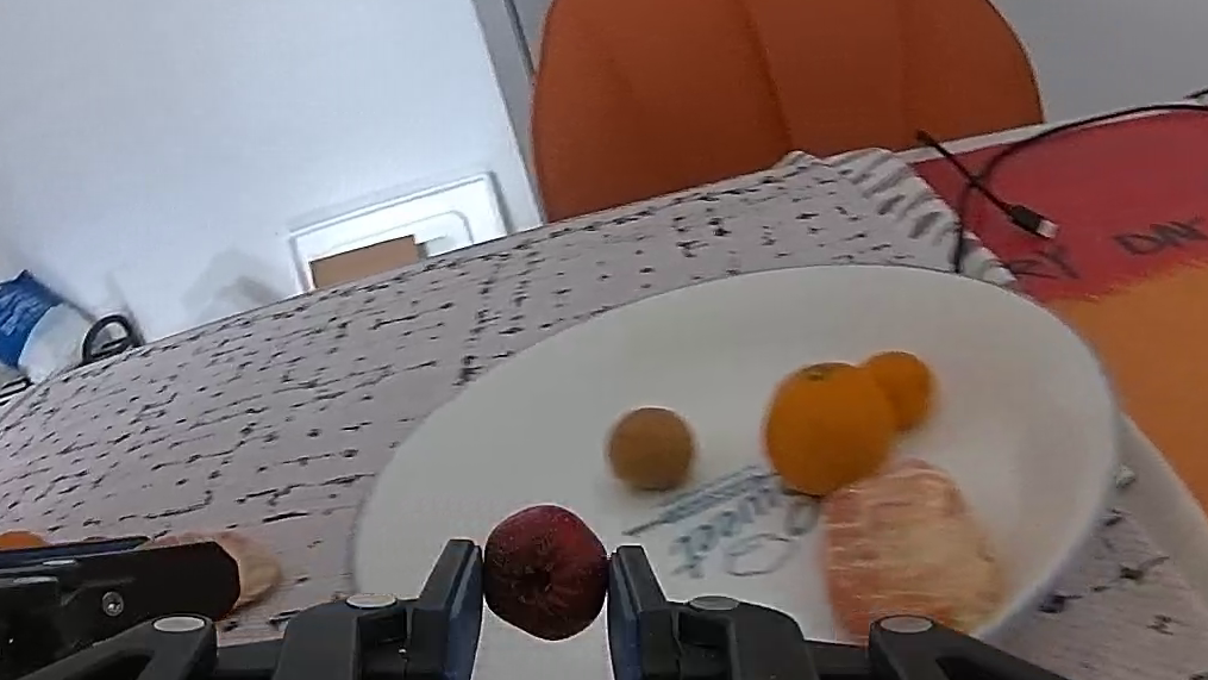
Prompt: With a dark bar growing down from the image's top, would the dark red fruit @ (542, 555) stay uncovered longer than the orange @ (833, 420)?
Response: yes

Prompt: Which has fewer pixel columns between it and the image's left edge: the small brownish fruit @ (648, 448) or the orange @ (833, 420)?
Response: the small brownish fruit

Prompt: Held up as a printed transparency and seen from its reverse side, which side of the orange @ (833, 420) would the dark red fruit @ (542, 555) be on, right or left?
Response: right

Prompt: Moving straight at a fixed speed, which of the dark red fruit @ (542, 555) or the small brownish fruit @ (648, 448) would take the camera more seconds to touch?
Response: the small brownish fruit

